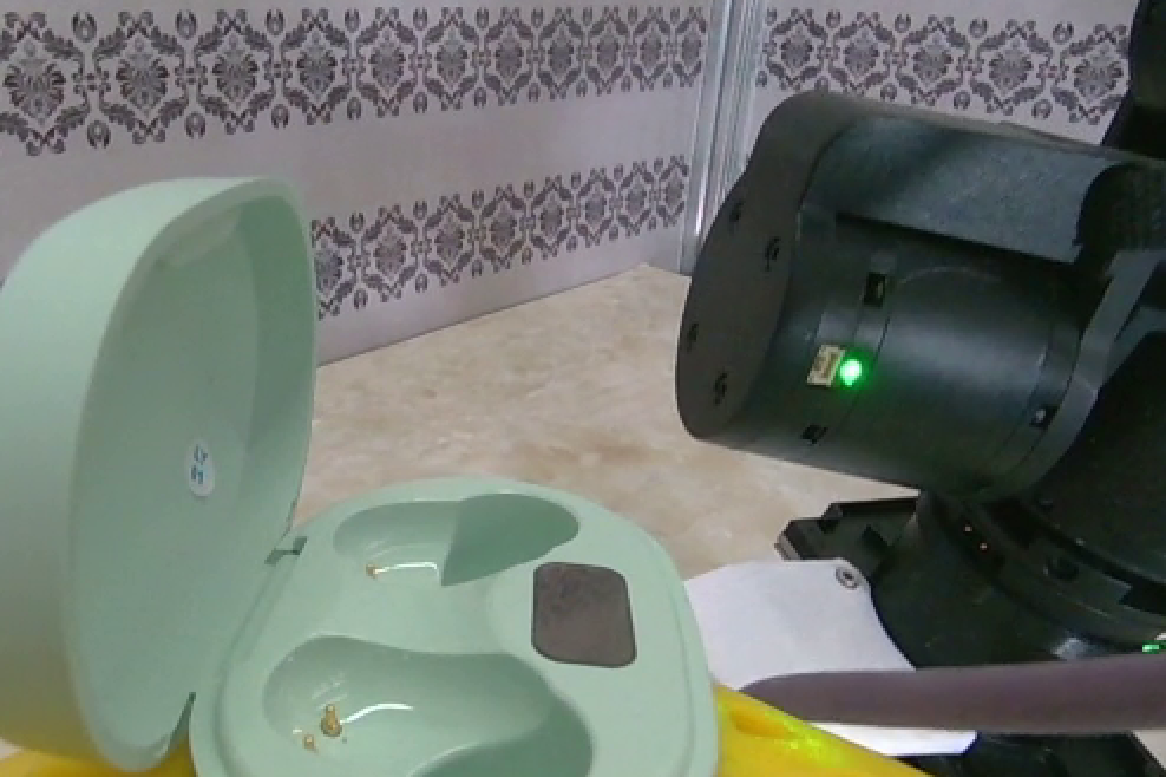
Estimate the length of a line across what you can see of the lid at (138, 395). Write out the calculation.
True size: about 4.2 cm
Endpoints: (58, 752), (187, 180)
Apparent size = sqrt((187 - 58)^2 + (752 - 180)^2) = 586 px
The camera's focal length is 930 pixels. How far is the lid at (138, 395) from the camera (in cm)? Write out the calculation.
Distance from the camera = focal length * true size / apparent size = 930 * 4.2 / 586 = 6.7 cm
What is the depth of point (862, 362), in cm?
15.4
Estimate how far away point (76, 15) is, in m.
0.479
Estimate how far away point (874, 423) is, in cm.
15.9
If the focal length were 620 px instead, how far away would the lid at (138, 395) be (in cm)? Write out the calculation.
Distance from the camera = focal length * true size / apparent size = 620 * 4.2 / 586 = 4.4 cm
